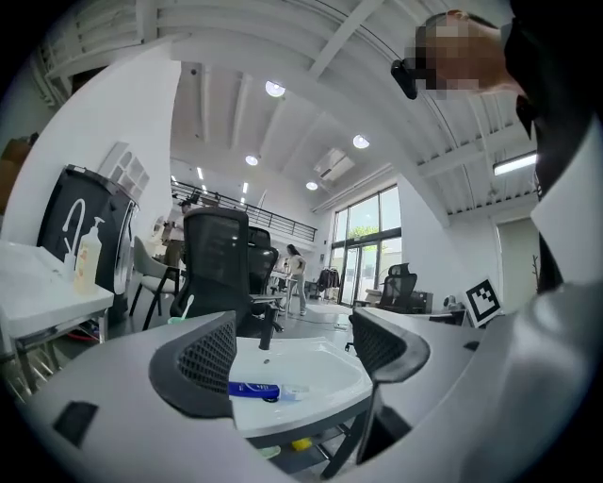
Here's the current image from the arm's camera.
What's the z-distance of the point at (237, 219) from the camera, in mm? 519 mm
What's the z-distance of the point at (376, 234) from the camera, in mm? 4491 mm
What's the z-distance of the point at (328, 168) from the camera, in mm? 4891 mm
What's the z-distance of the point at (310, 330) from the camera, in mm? 2028 mm
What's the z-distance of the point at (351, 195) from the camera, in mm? 5658 mm
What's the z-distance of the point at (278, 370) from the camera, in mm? 352 mm
